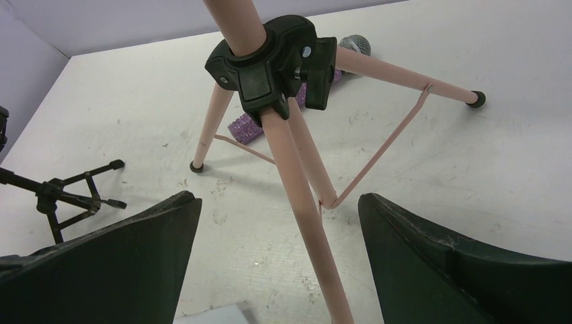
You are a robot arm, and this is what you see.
Q: If someone wrongly assumed the pink tripod leg located at (219, 100) and the microphone located at (245, 129) were equally far from the camera, would they overestimate or underestimate how big the pink tripod leg located at (219, 100) is compared with the microphone located at (245, 129)?
A: Overestimate.
Q: Suppose you skip the pink tripod leg located at (219, 100) except when it is nearer the camera than the microphone located at (245, 129). Do you skip the pink tripod leg located at (219, 100)?
A: No.
